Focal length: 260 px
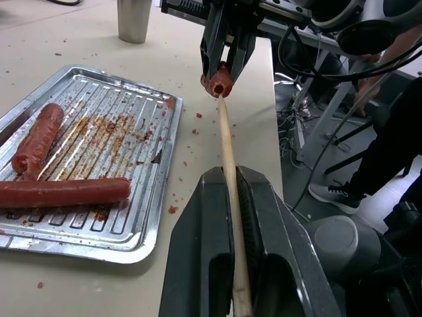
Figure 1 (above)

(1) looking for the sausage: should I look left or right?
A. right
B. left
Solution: B
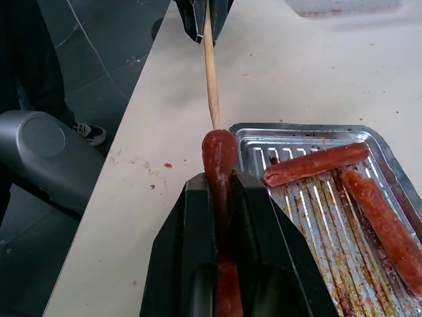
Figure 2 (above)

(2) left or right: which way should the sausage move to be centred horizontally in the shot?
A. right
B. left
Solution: B
